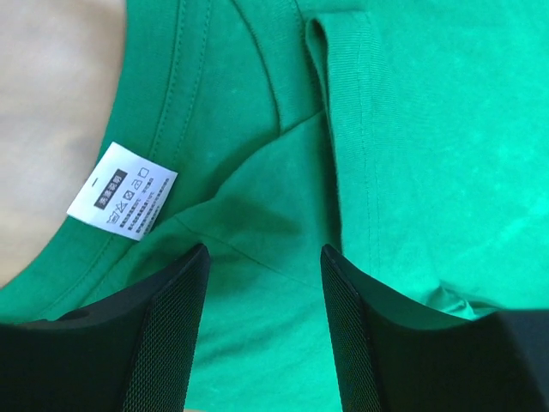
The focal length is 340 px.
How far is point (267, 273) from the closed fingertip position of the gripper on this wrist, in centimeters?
1.4

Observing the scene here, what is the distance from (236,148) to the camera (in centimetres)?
13.5

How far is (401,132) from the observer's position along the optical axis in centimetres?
15.8

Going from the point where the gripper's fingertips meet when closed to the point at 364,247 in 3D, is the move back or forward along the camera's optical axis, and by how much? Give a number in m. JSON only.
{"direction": "forward", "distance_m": 0.022}

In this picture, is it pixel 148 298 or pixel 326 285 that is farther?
pixel 326 285

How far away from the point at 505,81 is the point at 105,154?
7.40 inches

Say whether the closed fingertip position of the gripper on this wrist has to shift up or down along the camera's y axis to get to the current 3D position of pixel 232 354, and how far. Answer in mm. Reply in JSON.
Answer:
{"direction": "down", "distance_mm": 56}

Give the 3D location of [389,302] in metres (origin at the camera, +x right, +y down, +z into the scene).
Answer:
(0.028, 0.023, 0.084)

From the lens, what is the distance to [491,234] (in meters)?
0.212

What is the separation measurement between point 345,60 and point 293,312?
121 mm

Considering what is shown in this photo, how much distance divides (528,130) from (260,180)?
0.158 meters

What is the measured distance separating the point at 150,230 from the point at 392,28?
0.128 m

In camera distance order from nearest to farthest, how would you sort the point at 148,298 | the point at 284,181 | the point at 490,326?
1. the point at 490,326
2. the point at 148,298
3. the point at 284,181

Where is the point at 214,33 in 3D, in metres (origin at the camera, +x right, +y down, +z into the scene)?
(-0.022, -0.062, 0.117)

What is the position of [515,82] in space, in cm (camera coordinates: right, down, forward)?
(12.1, -6.5, 16.9)

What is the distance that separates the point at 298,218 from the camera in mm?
152

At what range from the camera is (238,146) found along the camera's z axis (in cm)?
13.5

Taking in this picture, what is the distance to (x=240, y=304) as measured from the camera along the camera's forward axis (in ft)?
0.526

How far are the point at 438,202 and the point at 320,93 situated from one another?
3.83 inches

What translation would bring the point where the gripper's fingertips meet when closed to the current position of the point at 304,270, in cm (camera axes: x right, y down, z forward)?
(2.0, 1.1, 1.5)

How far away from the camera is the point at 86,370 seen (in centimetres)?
5.5

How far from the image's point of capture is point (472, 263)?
0.713 feet

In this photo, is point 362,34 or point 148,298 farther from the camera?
point 362,34

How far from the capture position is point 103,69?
0.114m

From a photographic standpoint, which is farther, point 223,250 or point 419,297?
point 419,297

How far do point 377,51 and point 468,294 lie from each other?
0.180m

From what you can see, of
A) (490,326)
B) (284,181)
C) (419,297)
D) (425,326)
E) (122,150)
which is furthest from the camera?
(419,297)
